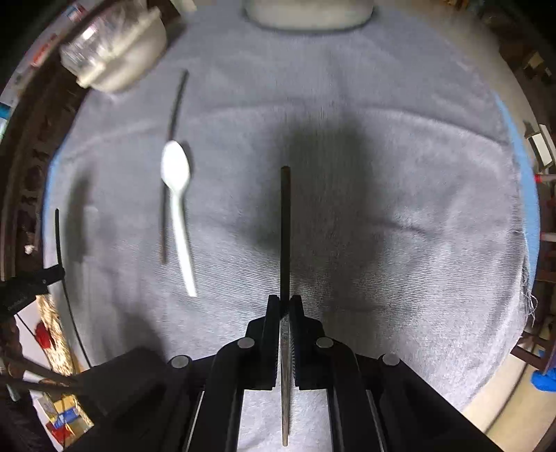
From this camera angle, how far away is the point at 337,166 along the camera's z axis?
6.39 inches

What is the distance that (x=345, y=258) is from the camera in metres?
0.160

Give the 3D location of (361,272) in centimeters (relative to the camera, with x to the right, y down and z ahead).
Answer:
(6.2, 2.2, 15.7)

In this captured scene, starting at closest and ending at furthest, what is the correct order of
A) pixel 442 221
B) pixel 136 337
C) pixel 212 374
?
pixel 212 374 < pixel 442 221 < pixel 136 337

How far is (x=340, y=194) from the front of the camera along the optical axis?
162 mm

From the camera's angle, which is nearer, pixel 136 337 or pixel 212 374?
pixel 212 374

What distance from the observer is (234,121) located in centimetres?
17.8

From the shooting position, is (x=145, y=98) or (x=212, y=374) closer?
(x=212, y=374)

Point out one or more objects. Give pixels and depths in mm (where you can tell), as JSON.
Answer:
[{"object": "white plastic spoon", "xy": [177, 208], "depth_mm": 179}, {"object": "clear lidded container", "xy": [108, 54]}, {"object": "cloth", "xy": [399, 261], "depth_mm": 152}]

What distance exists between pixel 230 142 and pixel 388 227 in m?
0.157

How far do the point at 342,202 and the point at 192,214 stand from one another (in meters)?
0.130

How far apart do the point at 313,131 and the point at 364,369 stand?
6.95 inches

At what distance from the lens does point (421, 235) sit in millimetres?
149

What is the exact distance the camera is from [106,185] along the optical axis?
0.206m

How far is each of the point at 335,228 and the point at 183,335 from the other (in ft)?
0.562

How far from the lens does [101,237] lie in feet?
0.666

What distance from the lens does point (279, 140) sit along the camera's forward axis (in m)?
0.171

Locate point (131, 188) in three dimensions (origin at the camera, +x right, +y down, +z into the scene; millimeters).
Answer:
(-172, -65, 196)
